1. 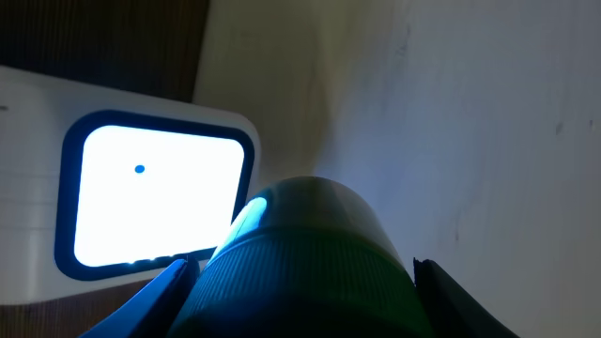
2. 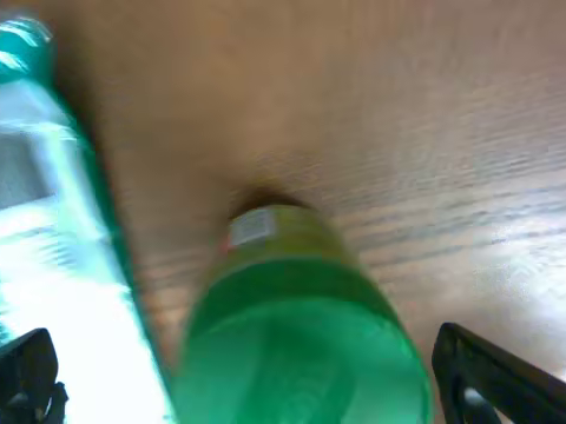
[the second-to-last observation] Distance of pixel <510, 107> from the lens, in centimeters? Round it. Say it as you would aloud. fifteen centimetres
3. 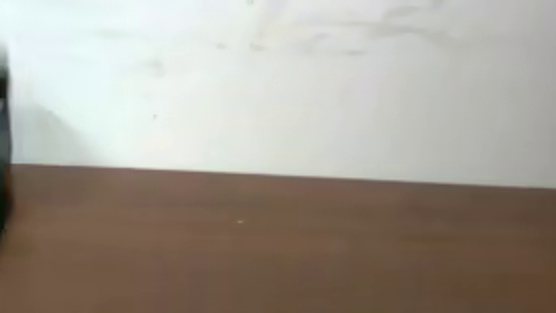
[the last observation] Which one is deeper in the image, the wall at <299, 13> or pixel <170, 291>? the wall at <299, 13>
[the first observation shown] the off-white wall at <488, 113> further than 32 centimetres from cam nope
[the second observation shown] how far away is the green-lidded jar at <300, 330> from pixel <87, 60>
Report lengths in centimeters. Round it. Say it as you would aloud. fourteen centimetres
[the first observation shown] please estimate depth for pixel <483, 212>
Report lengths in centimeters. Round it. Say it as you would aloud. fifteen centimetres
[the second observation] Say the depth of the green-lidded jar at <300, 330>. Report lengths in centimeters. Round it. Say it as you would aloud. nine centimetres
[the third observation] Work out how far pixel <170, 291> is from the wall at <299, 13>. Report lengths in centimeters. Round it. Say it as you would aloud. twenty-six centimetres
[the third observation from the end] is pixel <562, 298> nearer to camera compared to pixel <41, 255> nope
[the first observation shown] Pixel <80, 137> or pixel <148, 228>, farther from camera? pixel <148, 228>
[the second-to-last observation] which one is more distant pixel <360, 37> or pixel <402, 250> pixel <402, 250>
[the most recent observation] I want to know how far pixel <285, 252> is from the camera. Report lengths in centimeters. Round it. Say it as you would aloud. fifty centimetres
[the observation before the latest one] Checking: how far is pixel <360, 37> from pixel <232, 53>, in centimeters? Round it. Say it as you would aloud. five centimetres
